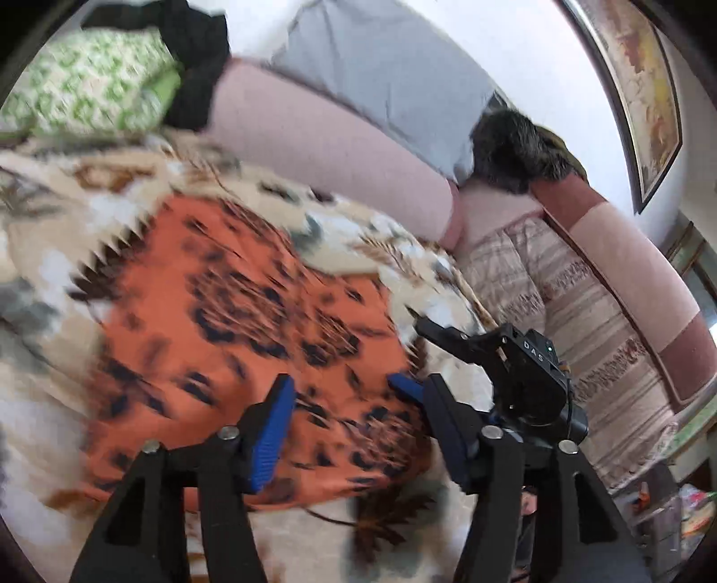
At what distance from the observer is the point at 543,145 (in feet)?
2.00

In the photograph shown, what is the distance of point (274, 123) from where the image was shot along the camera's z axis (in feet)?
1.34

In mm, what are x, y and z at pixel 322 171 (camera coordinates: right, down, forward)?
(-69, -270, 493)

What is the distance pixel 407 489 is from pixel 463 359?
0.14 m

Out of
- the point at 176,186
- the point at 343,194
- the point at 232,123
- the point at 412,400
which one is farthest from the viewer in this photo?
the point at 343,194

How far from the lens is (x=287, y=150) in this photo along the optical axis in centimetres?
44.3

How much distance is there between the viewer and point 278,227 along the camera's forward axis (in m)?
0.37

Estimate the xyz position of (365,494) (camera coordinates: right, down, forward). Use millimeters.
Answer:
(7, 162, 202)

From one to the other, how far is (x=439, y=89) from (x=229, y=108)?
0.53 metres

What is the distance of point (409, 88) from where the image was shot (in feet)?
1.68

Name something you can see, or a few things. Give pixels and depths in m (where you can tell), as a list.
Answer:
- green patterned pillow (89, 85)
- pink backrest (322, 135): 0.461 m
- grey cushion (385, 67)
- cream leaf-patterned blanket (54, 232)
- black cloth (197, 58)
- orange garment (233, 314)

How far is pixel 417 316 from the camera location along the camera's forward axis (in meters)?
0.45

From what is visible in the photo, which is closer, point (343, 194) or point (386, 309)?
point (386, 309)

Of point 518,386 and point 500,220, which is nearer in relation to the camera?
point 518,386

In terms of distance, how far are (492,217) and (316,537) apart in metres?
0.85

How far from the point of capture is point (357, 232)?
507 millimetres

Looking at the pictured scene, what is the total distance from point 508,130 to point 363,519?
0.97 meters

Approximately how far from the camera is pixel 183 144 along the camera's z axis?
0.34 metres
